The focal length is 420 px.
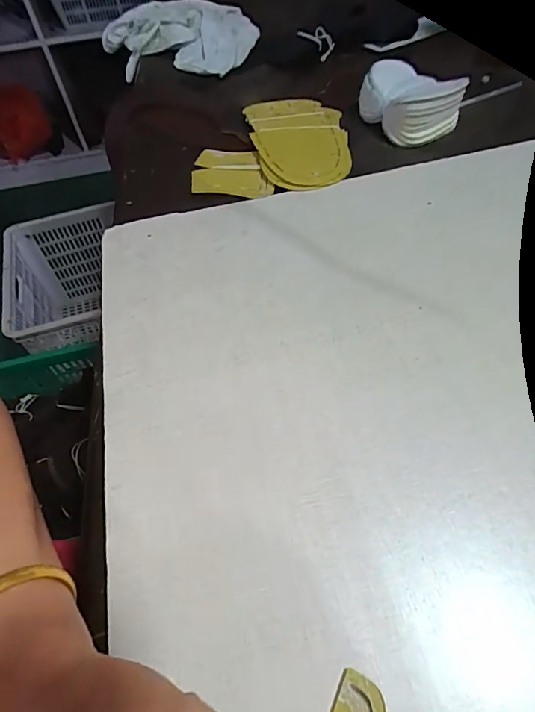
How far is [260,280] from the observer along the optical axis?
344 mm

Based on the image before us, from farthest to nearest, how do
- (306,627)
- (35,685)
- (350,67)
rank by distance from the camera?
(350,67), (306,627), (35,685)

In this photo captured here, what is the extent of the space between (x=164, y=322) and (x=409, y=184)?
0.27 meters

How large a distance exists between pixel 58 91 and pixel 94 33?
270mm

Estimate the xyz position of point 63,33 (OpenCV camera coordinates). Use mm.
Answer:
(-792, -1255, 1649)

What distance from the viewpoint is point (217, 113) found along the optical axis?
53.0 cm

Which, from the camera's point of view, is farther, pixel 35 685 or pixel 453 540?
pixel 453 540

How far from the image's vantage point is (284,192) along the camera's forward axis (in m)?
0.42

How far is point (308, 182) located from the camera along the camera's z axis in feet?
1.37

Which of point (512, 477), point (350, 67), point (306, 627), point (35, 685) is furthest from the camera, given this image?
point (350, 67)

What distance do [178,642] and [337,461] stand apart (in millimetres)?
122

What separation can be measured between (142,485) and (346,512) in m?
0.12

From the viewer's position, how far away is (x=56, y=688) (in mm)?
147

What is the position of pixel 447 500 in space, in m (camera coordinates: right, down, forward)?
(0.100, 0.080, 0.235)

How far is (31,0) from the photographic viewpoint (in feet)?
4.81

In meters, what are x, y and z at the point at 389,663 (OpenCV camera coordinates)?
(0.056, 0.141, 0.194)

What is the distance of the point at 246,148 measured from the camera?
477 mm

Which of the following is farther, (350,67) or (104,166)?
(104,166)

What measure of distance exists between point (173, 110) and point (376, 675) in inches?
24.68

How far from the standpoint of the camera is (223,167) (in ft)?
1.47

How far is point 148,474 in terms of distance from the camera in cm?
25.3

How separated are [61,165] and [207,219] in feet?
6.14
